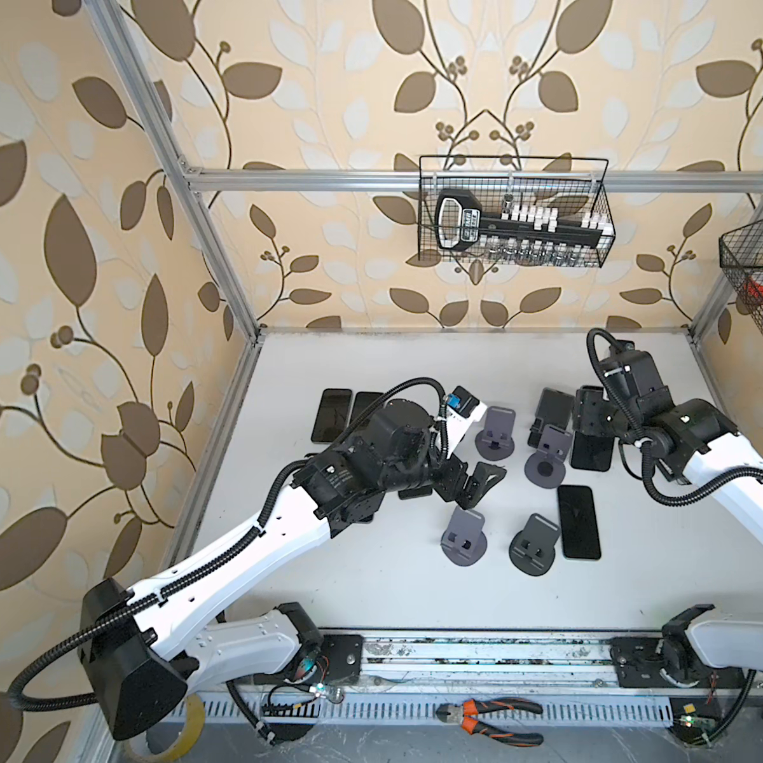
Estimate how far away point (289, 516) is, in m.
0.48
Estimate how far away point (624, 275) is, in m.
1.13
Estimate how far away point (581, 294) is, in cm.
118.0
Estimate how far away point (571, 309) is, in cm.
120.9
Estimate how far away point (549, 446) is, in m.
0.93
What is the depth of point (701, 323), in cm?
121.8
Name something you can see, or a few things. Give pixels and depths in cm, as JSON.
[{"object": "black socket tool set", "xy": [461, 223], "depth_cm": 86.2}]
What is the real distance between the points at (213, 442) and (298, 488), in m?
0.69
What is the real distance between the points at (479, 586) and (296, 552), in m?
0.47
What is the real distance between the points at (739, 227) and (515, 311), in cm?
52.4
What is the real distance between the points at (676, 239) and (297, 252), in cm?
86.6
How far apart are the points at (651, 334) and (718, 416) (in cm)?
73.8
